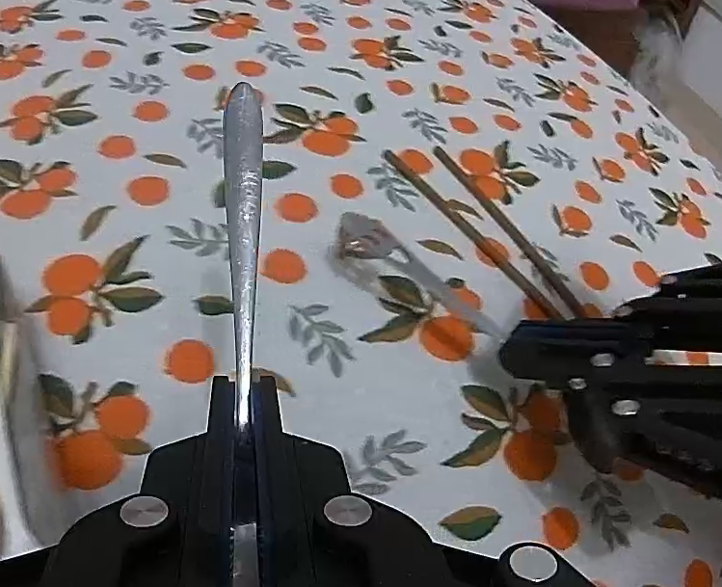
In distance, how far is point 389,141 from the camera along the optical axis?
35.7cm

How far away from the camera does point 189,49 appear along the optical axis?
14.73 inches

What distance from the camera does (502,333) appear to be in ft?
0.94

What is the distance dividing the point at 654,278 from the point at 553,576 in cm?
32.0

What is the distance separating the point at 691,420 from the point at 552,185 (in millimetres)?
241

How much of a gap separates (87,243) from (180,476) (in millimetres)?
200

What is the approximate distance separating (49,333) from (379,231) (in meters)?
0.17

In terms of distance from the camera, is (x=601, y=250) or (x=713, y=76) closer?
(x=601, y=250)

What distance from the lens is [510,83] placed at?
443 millimetres

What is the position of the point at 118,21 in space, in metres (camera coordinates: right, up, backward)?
(-0.175, 0.203, -0.381)

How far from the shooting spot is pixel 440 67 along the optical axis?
16.98 inches

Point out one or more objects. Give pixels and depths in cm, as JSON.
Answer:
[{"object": "orange-print cloth", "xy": [147, 54], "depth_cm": 35.9}]

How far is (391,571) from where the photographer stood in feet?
0.24

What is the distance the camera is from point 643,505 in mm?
247

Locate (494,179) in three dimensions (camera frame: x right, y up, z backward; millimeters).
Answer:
(85, 69, -359)

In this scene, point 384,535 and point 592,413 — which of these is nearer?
point 384,535

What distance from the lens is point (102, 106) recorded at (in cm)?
31.8

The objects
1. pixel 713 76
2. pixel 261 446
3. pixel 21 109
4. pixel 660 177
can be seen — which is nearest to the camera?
pixel 261 446
